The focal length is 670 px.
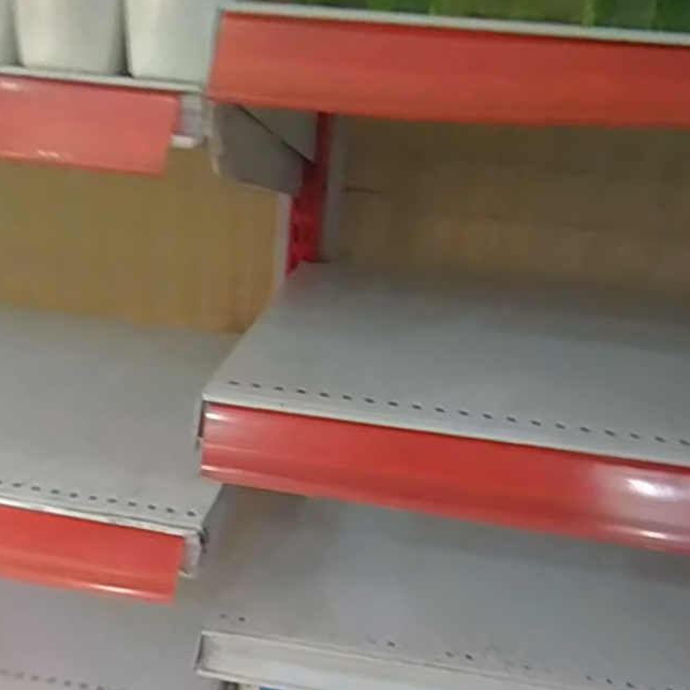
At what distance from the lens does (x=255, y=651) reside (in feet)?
1.38

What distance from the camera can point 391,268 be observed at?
0.68m

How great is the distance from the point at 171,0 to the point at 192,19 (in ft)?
0.04

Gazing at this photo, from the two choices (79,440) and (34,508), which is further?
(79,440)

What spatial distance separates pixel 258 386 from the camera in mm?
369

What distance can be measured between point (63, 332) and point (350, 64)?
478mm

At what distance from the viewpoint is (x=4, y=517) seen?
388 mm

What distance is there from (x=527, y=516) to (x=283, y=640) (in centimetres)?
18.9

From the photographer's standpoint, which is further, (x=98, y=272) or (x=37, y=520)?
(x=98, y=272)

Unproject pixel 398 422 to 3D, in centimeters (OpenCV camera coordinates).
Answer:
(2.7, 4.1, 34.6)

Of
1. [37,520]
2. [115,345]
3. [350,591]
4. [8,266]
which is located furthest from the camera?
[8,266]

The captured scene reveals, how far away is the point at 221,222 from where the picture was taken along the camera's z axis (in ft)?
2.42

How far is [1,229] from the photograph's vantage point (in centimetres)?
75.3

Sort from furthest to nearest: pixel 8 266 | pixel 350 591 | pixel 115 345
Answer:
1. pixel 8 266
2. pixel 115 345
3. pixel 350 591

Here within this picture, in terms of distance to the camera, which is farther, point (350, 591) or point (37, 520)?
point (350, 591)

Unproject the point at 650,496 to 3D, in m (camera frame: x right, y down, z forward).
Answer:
(0.149, 0.075, 0.333)

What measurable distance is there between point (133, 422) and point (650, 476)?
366 millimetres

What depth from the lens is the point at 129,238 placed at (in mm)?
752

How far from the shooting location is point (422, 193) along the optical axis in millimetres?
678

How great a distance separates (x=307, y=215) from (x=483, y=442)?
0.37m

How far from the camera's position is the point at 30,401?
0.53 metres

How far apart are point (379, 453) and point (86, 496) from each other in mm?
190

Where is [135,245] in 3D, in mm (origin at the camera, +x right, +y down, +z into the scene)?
(-237, -110, 755)
